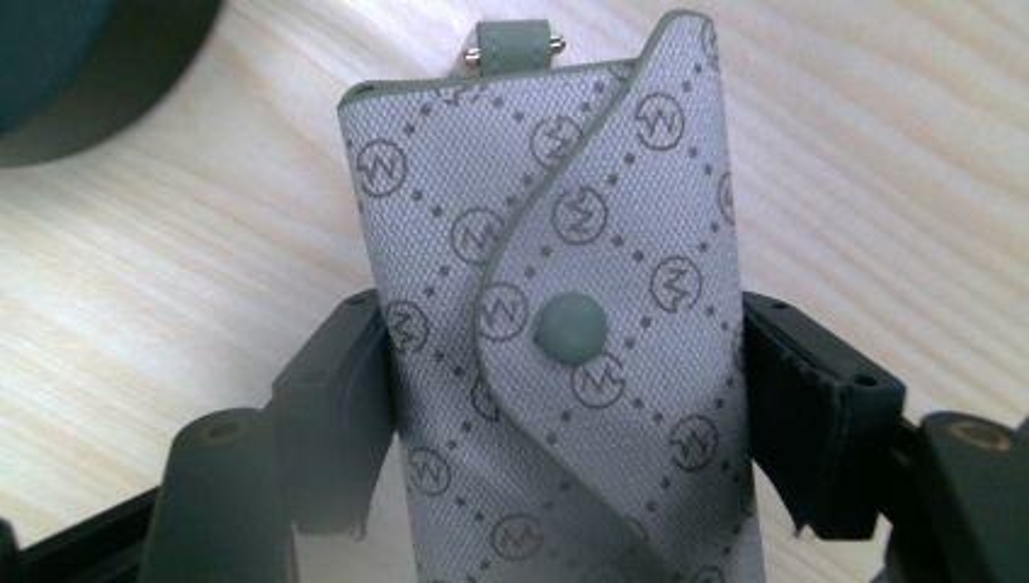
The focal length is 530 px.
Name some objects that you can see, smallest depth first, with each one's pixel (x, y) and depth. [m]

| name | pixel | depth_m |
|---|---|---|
| dark round object | [571, 329] | 0.091 |
| dark round object | [74, 74] | 0.106 |

